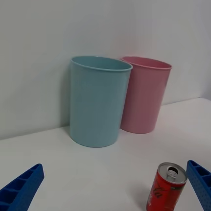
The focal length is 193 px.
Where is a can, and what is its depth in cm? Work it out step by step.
Position in the image: (166, 192)
Endpoints: (151, 187), (178, 197)
Apparent span = √((178 − 151)² + (197 − 187)²) = 29 px
True span ≈ 4.8 cm
Distance = focal length × true span / apparent span = 193 × 4.8 / 29 = 31.9 cm
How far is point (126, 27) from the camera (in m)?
0.602
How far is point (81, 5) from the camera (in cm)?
49.5
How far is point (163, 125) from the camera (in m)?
0.717
